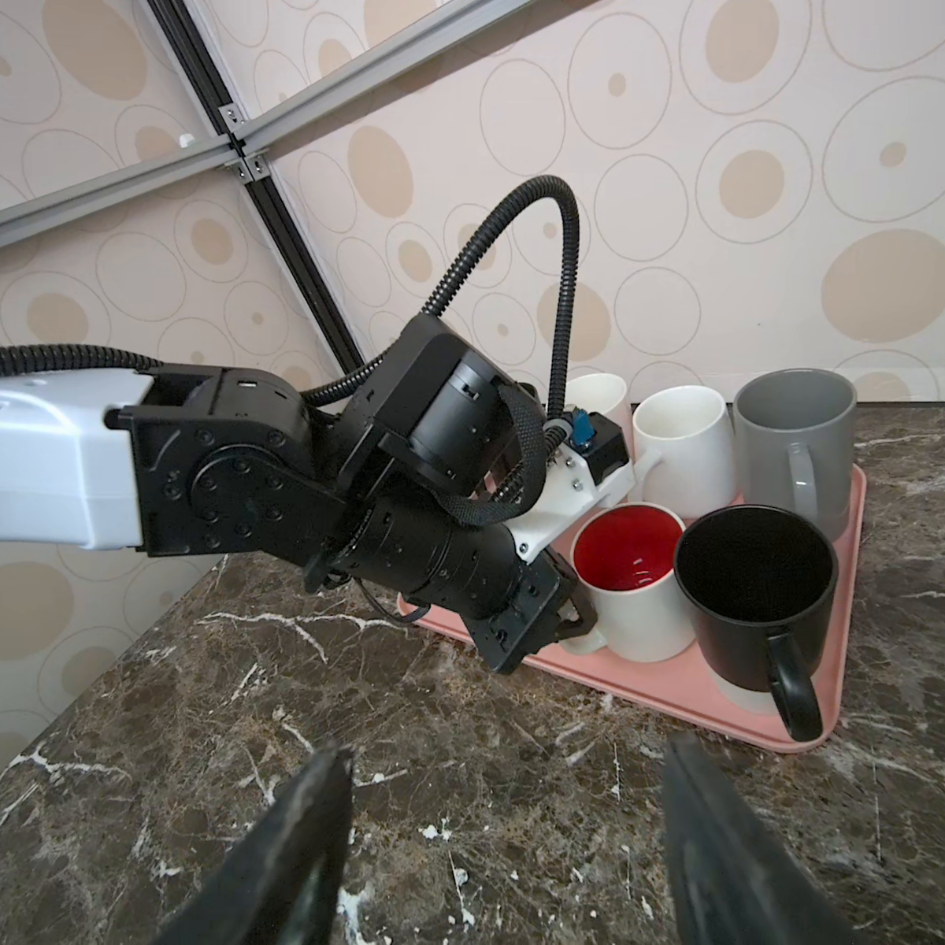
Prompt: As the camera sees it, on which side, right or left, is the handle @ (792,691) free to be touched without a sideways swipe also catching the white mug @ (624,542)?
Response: Right

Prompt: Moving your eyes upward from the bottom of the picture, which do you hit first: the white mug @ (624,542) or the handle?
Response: The handle

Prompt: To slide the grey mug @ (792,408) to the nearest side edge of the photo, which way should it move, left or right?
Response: Right

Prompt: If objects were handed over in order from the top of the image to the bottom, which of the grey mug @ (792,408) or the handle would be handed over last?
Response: The handle

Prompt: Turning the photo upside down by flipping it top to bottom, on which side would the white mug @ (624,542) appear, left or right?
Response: Right

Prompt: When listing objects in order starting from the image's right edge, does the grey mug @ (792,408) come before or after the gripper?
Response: Before

